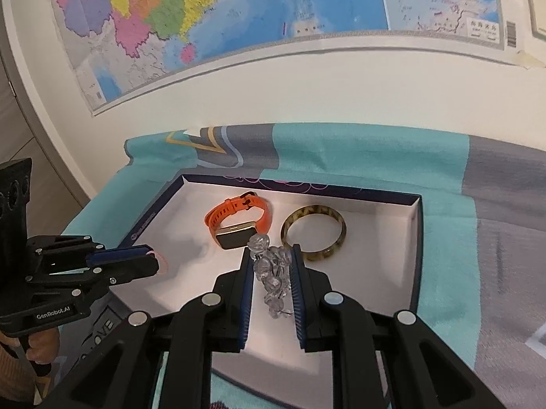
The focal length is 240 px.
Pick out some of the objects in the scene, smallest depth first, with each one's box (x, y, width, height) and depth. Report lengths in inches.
- brown bangle bracelet: [281, 205, 66, 56]; 7.8 in
- orange smartwatch: [204, 192, 68, 57]; 8.8 in

